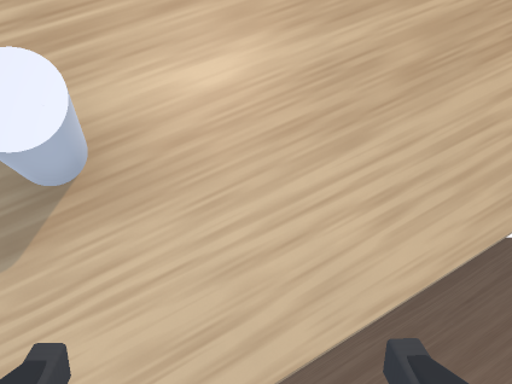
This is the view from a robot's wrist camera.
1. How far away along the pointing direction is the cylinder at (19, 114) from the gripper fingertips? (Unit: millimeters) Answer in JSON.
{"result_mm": 33}
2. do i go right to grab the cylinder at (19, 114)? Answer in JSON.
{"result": false}
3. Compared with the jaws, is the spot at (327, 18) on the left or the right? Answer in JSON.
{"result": "right"}
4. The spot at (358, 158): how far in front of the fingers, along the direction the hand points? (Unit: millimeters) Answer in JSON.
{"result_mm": 144}
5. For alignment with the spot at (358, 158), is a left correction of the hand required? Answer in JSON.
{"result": false}
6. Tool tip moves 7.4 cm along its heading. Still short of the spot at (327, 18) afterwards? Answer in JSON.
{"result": true}
